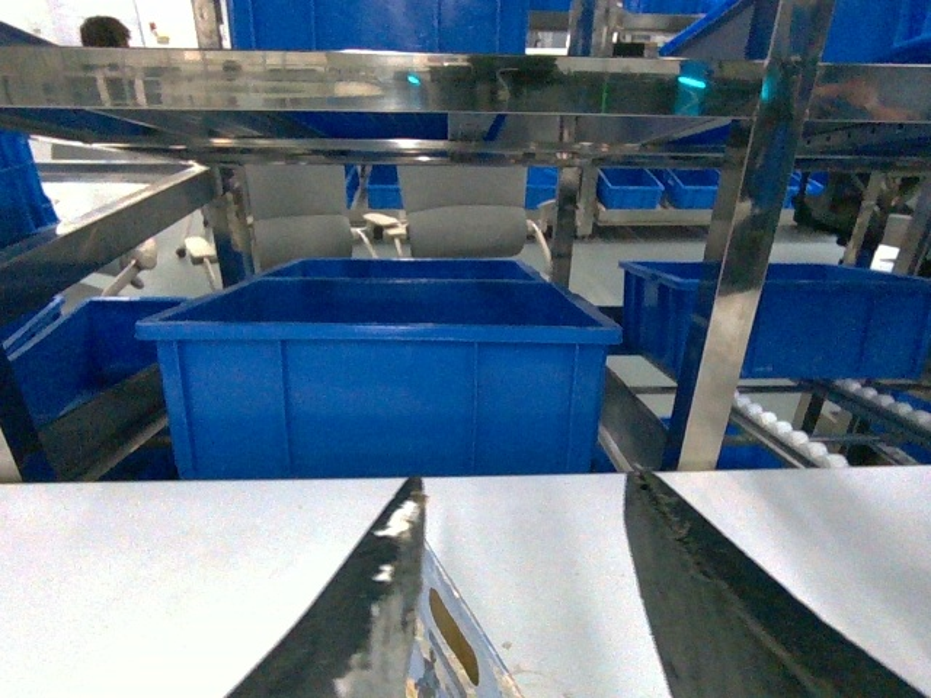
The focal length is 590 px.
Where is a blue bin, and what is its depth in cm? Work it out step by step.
Location: (296, 377)
Edges: (163, 378), (602, 378)
Size in the image = 602 - 163 = 439 px
Real size ≈ 43.1 cm
Depth = focal length · real size / size in the image = 590 · 43.1 / 439 = 57.9 cm
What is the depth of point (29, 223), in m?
0.73
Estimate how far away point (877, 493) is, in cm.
53.2
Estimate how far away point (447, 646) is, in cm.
24.9
